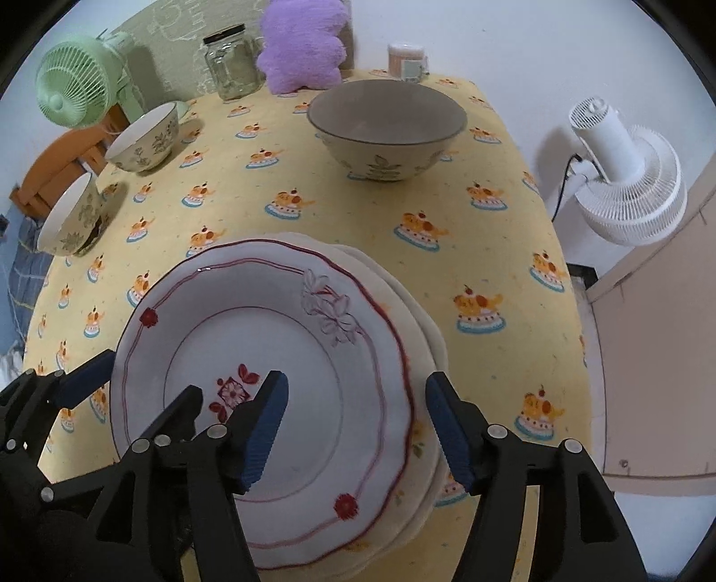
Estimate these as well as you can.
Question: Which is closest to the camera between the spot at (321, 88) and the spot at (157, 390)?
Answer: Looks like the spot at (157, 390).

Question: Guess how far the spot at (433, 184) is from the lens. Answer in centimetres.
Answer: Estimated at 23 cm.

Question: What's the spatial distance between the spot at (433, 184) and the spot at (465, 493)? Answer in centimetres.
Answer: 25 cm

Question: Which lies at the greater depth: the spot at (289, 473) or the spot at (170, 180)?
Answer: The more distant is the spot at (170, 180).

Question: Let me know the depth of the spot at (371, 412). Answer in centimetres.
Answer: About 12 cm.

